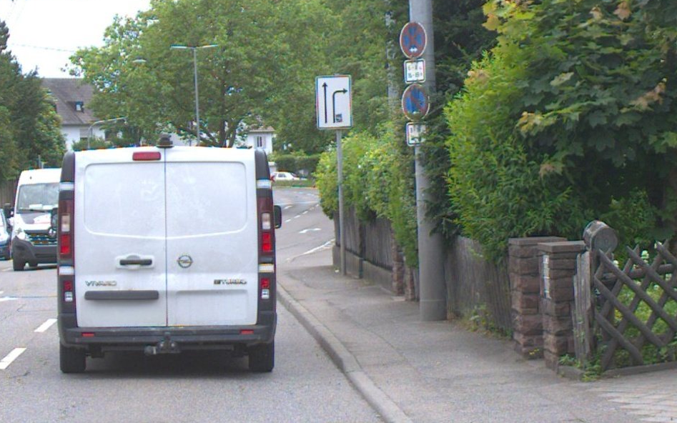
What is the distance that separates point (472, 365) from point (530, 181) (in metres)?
1.90

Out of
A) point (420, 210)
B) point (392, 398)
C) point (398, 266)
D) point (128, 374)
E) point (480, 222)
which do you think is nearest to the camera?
point (392, 398)

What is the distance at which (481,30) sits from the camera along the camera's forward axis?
26.5 m

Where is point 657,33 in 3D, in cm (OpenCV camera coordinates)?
(281, -156, 2179)

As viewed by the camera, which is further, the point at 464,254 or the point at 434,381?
the point at 464,254

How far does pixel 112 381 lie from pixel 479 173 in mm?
4307

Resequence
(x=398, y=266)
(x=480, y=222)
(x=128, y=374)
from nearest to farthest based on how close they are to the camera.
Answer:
(x=128, y=374), (x=480, y=222), (x=398, y=266)

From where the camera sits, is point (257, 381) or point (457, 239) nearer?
point (257, 381)

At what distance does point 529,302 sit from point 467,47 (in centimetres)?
538

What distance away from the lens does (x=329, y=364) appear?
22.1 metres

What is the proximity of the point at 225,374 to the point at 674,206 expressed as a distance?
14.5 ft

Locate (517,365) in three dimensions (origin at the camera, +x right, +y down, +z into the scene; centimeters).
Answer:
(147, 126, 2028)

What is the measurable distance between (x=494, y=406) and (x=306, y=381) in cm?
326

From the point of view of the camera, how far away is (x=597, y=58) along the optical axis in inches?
843

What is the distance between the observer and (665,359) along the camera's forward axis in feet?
58.0

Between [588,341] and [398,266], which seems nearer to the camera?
[588,341]

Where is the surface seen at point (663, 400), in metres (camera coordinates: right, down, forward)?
(2.15, 1.24, 16.35)

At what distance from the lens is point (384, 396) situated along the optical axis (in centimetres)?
1862

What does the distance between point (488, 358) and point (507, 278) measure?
8.57 feet

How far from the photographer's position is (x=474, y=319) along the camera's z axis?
1027 inches

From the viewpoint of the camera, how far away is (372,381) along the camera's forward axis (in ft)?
65.3

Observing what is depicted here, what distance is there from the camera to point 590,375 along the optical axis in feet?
59.9

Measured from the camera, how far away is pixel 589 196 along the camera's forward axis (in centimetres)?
2140
